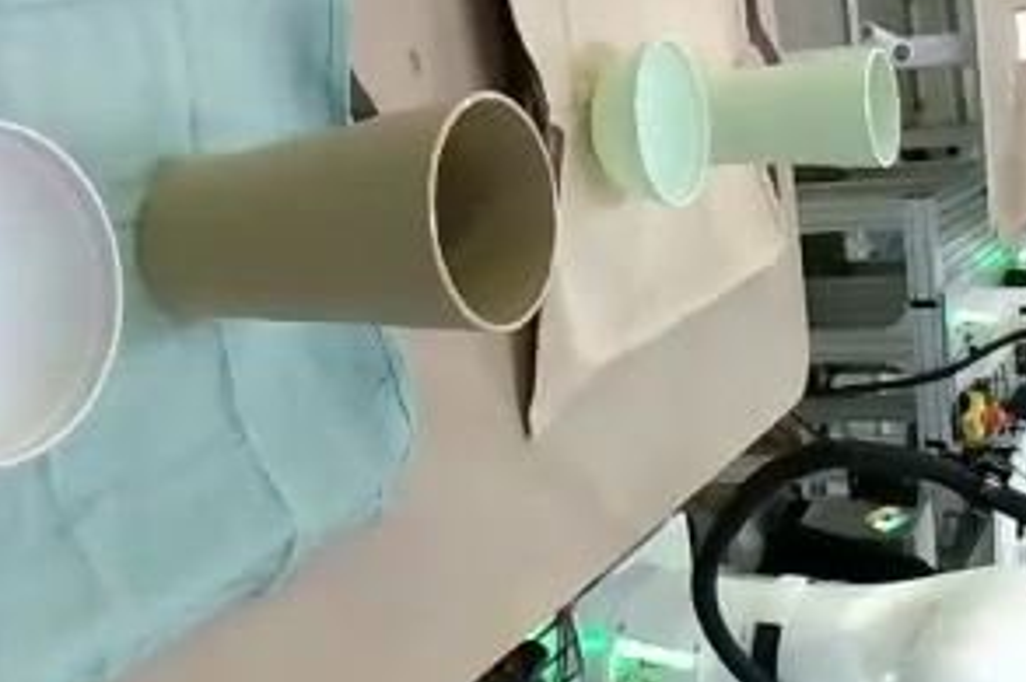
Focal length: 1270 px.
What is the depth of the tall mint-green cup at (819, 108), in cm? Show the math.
Physical size ≈ 13.5 cm
Opposite edges: (712, 108), (898, 108)
Size in the image = 898 - 712 = 186 px
Depth = focal length * physical size / size in the image = 1270 * 13.5 / 186 = 92.2 cm
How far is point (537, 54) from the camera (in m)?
0.790
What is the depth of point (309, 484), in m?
0.628
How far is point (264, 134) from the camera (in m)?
0.579
